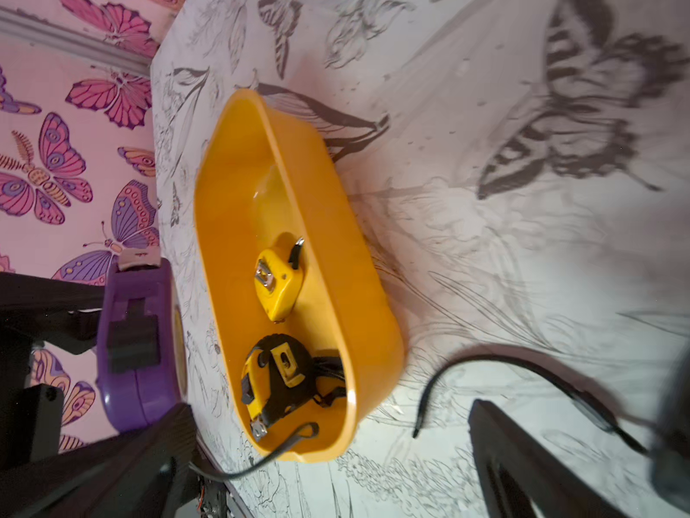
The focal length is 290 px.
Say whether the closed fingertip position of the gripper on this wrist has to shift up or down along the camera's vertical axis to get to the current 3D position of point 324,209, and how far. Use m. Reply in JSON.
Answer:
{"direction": "up", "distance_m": 0.079}

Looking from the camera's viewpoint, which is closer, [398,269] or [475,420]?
[475,420]

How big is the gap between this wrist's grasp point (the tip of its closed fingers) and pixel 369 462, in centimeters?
17.1

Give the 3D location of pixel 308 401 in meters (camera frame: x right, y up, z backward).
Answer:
(-0.032, -0.111, -0.246)

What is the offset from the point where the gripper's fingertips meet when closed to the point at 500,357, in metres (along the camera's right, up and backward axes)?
(0.084, 0.002, -0.059)

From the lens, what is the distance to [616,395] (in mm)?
129

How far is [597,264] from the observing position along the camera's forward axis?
12.9 cm

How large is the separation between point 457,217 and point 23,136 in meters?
0.821

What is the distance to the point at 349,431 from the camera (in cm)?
15.0

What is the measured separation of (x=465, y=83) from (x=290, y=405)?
23.8 cm

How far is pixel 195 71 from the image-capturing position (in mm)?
435

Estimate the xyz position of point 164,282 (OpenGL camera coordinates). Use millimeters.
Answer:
(-91, -11, -142)

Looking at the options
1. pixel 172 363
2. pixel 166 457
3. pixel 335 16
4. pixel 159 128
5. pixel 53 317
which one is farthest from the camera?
pixel 159 128

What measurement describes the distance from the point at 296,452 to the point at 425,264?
0.452 feet

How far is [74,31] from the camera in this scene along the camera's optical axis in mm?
559

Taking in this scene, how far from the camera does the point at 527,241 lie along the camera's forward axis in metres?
0.147

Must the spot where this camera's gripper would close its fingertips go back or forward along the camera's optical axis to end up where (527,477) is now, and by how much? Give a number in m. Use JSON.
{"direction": "back", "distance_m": 0.022}

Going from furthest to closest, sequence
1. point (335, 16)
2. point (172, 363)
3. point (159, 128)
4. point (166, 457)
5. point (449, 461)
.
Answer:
point (159, 128)
point (335, 16)
point (449, 461)
point (172, 363)
point (166, 457)

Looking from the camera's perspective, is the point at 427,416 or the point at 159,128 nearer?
the point at 427,416

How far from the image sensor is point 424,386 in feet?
0.633

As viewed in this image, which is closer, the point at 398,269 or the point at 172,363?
the point at 172,363

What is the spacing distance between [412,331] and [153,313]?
149 mm

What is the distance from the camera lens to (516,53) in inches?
5.65

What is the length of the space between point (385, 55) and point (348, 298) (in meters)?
0.153

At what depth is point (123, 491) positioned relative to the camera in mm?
65

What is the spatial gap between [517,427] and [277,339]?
207 millimetres

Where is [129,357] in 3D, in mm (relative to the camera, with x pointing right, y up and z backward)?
(-89, -38, -117)
